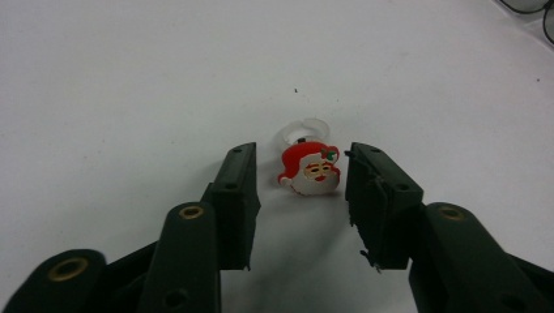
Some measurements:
Q1. Along the viewing direction, how far away is point [80, 235]?
A1. around 10.6 cm

Q2. How far does point [80, 235] sit from point [325, 292]?
A2. around 9.3 cm

Q3. Please report the distance between the lens and point [440, 181].
A3. around 11.8 cm

Q4. Where along the depth axis is point [224, 205], counting from the camera?
A4. around 7.2 cm

Q5. distance from point [354, 61] to point [440, 181]?
A5. around 7.3 cm

Q6. Is point [354, 61] in excess of 8.2 cm from the lens? (yes/no)
A6. yes

Q7. Could you estimate how far point [342, 185] is from the camera?
A7. around 11.6 cm

